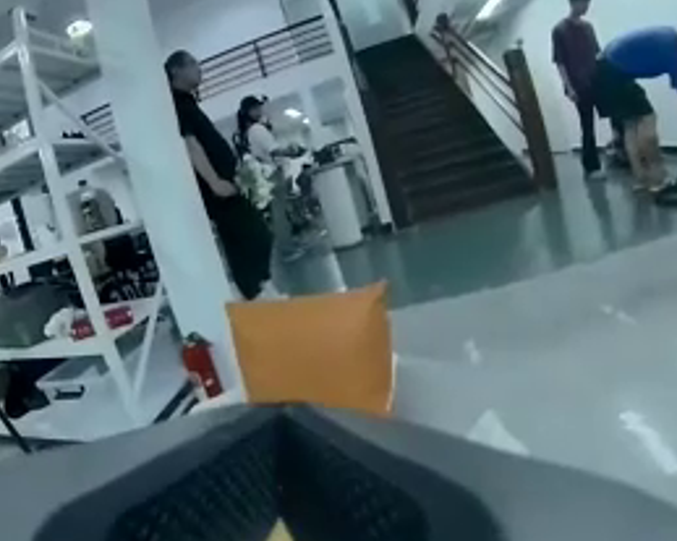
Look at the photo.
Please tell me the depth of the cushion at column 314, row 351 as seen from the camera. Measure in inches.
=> 34.9 inches
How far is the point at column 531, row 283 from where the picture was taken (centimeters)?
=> 174.9 centimeters
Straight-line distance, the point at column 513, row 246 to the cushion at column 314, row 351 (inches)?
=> 68.5 inches
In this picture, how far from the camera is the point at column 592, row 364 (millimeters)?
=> 1475 millimeters
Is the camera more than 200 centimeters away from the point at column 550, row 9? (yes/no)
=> yes
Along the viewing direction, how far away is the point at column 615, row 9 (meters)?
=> 2.860 meters
